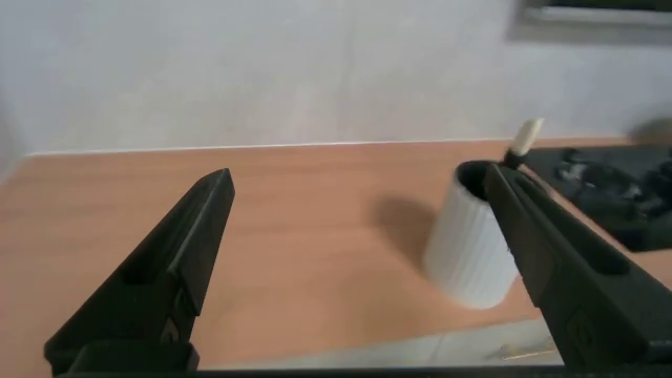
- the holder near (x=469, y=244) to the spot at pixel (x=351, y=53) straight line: 551 mm
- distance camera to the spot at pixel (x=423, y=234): 671 mm
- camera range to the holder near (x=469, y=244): 489 mm
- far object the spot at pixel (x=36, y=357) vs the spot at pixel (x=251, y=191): the spot at pixel (x=251, y=191)
